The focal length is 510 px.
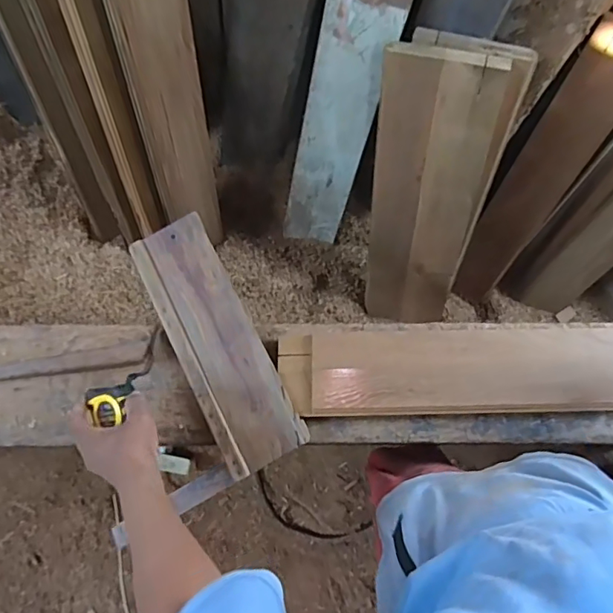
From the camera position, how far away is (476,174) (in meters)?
0.886

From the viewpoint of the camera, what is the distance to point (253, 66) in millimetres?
943

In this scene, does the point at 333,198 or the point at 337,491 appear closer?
the point at 333,198

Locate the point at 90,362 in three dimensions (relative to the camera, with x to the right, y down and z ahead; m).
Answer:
(-0.310, 0.080, 0.783)

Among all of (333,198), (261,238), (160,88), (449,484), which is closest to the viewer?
(449,484)

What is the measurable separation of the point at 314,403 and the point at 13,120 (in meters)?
0.955

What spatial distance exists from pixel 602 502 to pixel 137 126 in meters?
0.895

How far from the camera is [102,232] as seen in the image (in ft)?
3.952

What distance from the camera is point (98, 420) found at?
27.52 inches

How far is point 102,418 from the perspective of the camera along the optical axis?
2.282 feet

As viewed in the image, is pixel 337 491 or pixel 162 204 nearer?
pixel 162 204

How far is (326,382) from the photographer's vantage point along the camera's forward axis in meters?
0.750

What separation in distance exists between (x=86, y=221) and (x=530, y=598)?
3.761 feet

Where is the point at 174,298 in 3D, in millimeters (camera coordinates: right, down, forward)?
(-199, -14, 817)

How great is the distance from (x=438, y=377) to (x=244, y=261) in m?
0.630

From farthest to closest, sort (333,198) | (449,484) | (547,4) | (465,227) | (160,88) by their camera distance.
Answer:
(333,198) → (465,227) → (160,88) → (547,4) → (449,484)

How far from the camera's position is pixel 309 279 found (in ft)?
4.215

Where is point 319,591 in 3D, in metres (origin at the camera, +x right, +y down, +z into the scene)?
(0.040, 0.712, 1.294)

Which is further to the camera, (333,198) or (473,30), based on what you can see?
(333,198)

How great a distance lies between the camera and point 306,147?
1.021 metres

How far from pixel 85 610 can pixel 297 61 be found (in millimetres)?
1411

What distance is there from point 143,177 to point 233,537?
2.998ft

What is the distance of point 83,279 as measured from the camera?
46.38 inches
